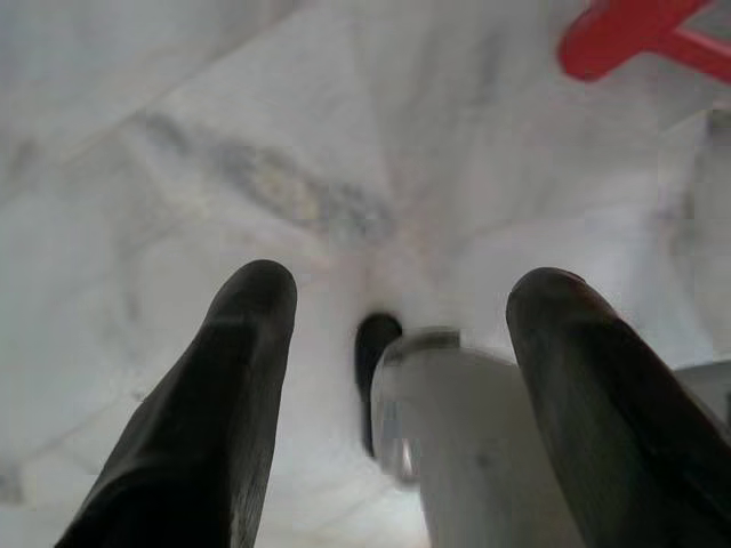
Say the depth of pixel (474, 297). Use inches. Just the number.
25.4
Need to know how much deeper pixel (458, 309) is than pixel (579, 359). Use inches. Just the number.
22.6
What distance separates pixel (72, 464) from the camera (inches)? Just the number.
25.9
From this vantage point, how far off is pixel (298, 498) (inches)? Just the number.
25.7
Camera-to-pixel (55, 154) range (inches)? Just the number.
25.1
